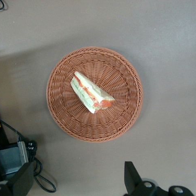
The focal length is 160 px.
The distance from the camera to the round reddish-brown wicker basket near [130, 112] is 49 centimetres.
The distance from the camera to point [57, 73] is 48 centimetres.
The distance from the camera to point [193, 134] is 53 centimetres.
The distance from the camera to point [135, 82] is 46 centimetres.
